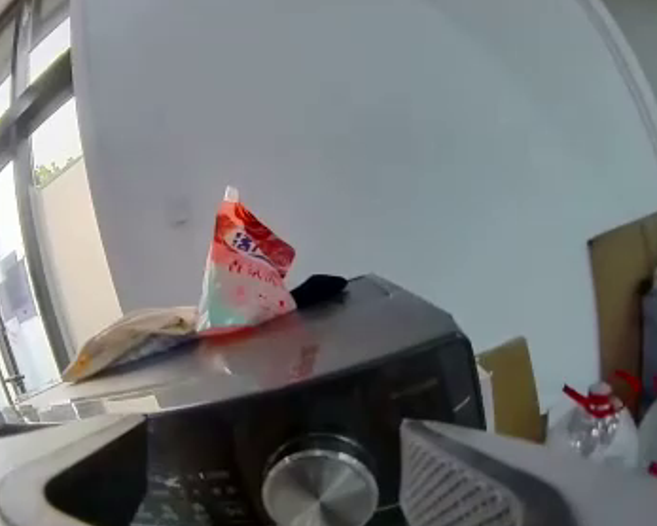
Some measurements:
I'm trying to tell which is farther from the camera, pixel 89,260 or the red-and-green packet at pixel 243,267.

pixel 89,260

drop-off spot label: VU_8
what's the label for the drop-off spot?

it's VU_8

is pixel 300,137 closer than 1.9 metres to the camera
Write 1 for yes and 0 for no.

1

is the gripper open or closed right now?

the gripper is open.

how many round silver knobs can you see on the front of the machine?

there's one round silver knob.

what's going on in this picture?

a gripper is in front of a dark appliance with a silver knob, which has a red and pale green pouch, a flattened packet and something black on top, next to a plain white wall.

